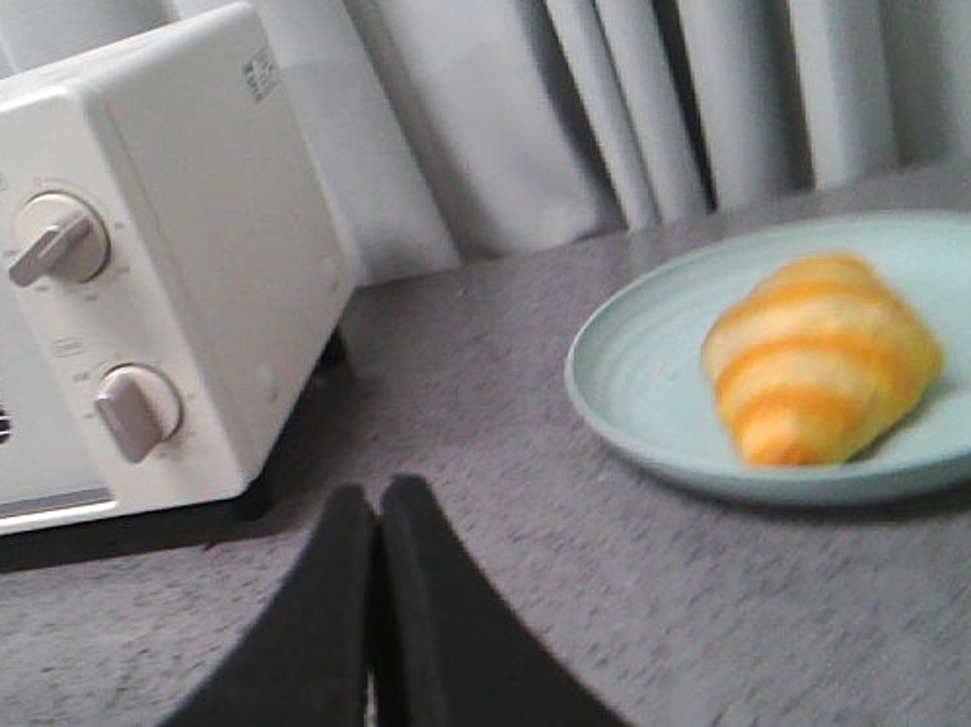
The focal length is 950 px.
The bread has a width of 7.8cm.
